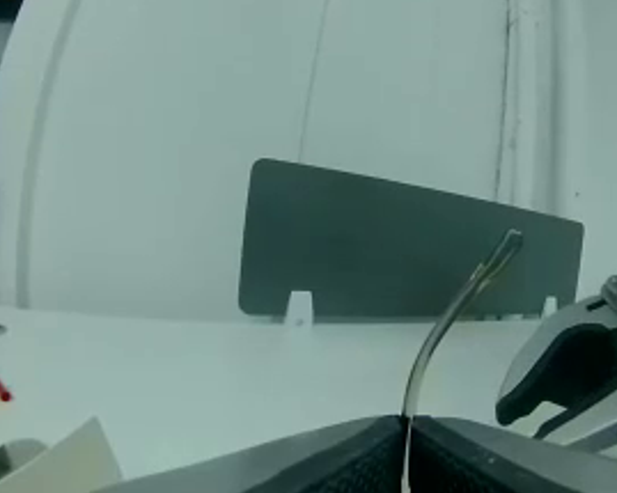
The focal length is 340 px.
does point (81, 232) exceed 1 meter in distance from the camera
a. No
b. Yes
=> a
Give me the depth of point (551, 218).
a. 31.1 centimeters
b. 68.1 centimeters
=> b
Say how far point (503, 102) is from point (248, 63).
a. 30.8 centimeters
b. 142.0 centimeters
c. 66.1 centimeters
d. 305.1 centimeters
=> c
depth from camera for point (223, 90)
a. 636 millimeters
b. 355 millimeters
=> a
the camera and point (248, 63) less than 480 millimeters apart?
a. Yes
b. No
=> b
